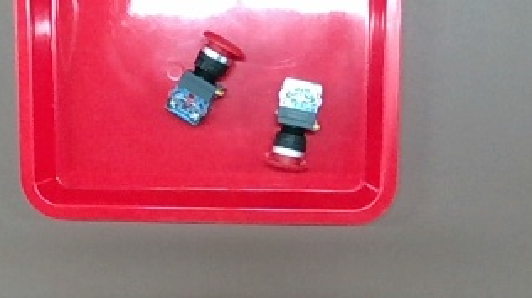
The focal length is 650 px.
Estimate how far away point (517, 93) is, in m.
0.57
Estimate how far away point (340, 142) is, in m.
0.59
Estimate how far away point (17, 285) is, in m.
0.63
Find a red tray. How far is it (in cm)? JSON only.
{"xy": [34, 73], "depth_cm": 57.7}
